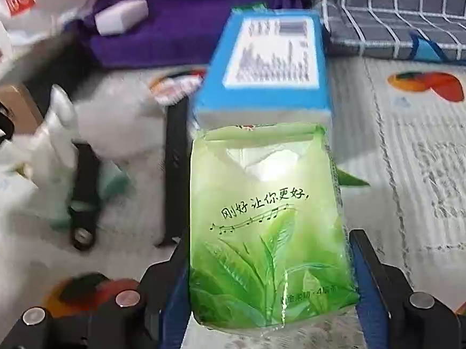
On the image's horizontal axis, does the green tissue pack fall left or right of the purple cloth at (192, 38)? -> Right.
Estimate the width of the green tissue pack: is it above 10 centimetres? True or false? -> False.
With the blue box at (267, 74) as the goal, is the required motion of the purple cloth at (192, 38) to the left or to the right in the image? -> Right.
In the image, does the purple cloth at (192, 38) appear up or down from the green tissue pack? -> Up.
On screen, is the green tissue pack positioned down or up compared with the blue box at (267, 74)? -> Down.
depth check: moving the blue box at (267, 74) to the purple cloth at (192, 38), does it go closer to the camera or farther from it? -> Farther.
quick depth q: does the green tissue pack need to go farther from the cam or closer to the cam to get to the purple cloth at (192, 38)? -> Farther.
